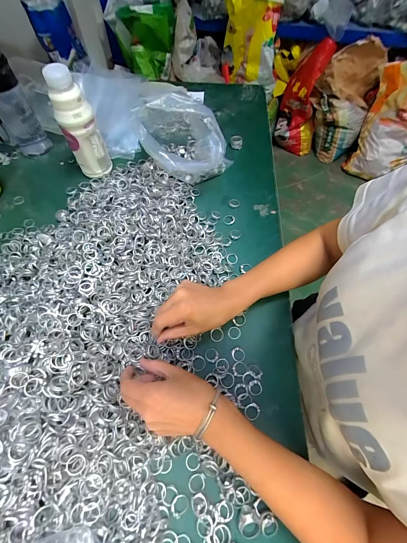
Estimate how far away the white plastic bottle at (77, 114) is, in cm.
47.9
